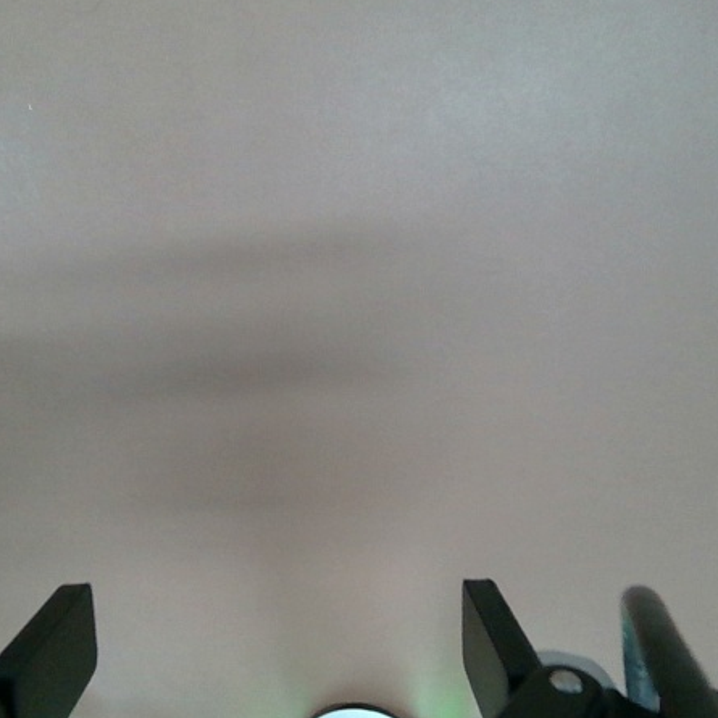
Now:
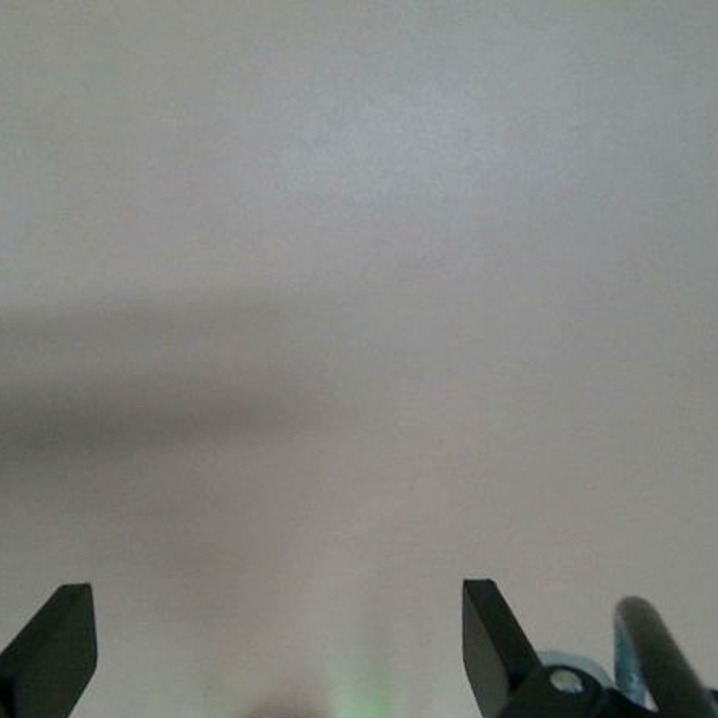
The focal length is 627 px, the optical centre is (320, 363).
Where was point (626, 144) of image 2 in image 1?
out of view
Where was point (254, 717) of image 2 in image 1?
[334, 700]
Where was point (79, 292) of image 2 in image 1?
[156, 293]
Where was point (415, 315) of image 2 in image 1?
[495, 309]
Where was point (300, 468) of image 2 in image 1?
[377, 464]
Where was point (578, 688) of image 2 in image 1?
on the gripper
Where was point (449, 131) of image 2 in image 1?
[532, 112]
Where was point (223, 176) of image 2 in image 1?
[293, 172]
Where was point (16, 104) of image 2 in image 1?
[89, 109]
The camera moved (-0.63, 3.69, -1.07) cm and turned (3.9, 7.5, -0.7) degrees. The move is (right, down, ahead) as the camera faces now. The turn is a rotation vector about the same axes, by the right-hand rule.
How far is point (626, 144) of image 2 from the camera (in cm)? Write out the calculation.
Same point in image 1: out of view, so can't triangulate
Depth by eye ≈ 55.9 cm
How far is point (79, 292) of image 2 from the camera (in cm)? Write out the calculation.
Same point in image 1: (156, 293)
Lens distortion: small
Corrected for the turn = (156, 293) rotated by (-3.9, -7.5, 0.7) degrees = (66, 331)
Shift in y = 331 - 292 = 39 px
Pixels from centre = 331 - 363 = -32 px
Depth = (focal length · move down - pixels from centre · move ahead) / shift = (627 · 3.69 - (-32) · (-1.07)) / 39 = (2313.63 - 34.24) / 39 = 2279.39 / 39 = 58.4 cm
